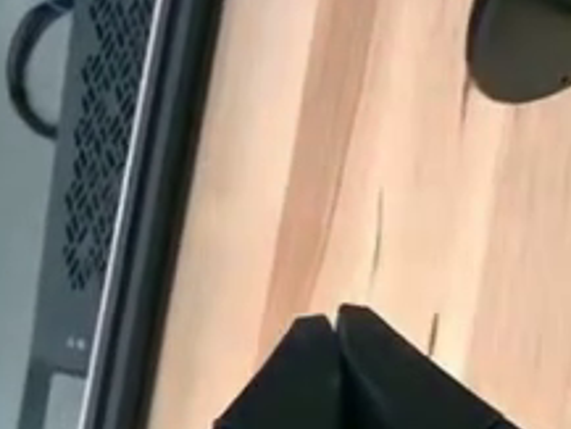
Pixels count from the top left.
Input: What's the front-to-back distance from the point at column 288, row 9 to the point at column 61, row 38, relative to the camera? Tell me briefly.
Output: 126.0 cm behind.
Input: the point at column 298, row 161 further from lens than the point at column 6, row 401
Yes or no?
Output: No
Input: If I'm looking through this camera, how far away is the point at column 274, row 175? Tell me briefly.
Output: It's roughly 35.6 cm from the lens.
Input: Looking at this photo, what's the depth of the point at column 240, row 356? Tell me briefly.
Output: Close to 35.4 cm.
